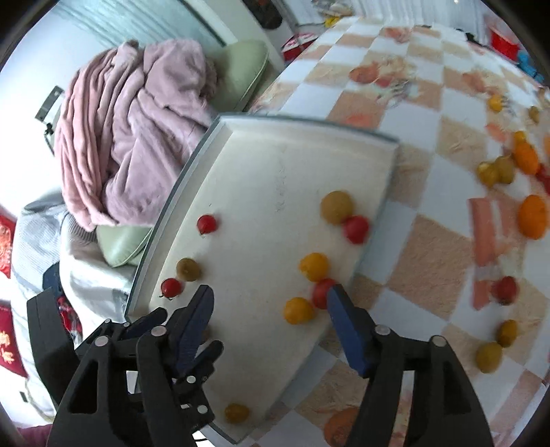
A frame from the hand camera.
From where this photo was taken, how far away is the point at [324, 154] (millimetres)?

190 millimetres

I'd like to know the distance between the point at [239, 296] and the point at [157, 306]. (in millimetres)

134 millimetres

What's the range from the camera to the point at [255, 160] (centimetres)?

22.4 centimetres

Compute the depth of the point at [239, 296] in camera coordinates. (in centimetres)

18.8 centimetres

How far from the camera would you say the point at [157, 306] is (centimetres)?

23.6 centimetres

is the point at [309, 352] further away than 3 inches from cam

yes

